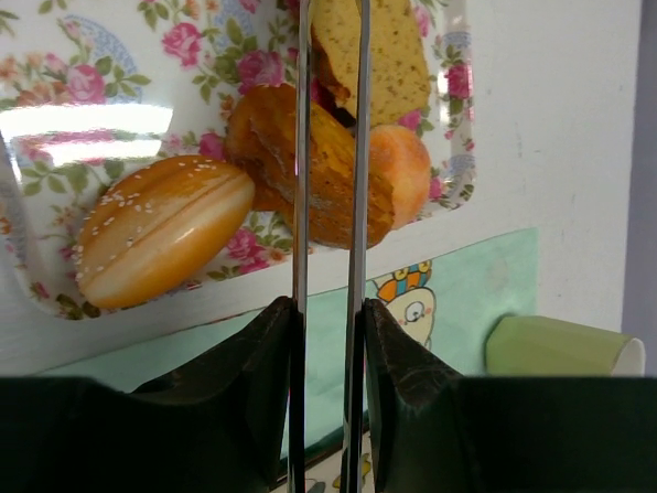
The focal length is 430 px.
When laying out callouts, which side of the pale green cup, left or right, is nearer the gripper?
Answer:
Left
Would the test x < width / 2 evaluate to true for the square flowered plate at pixel (121,78)?
Answer:
Yes
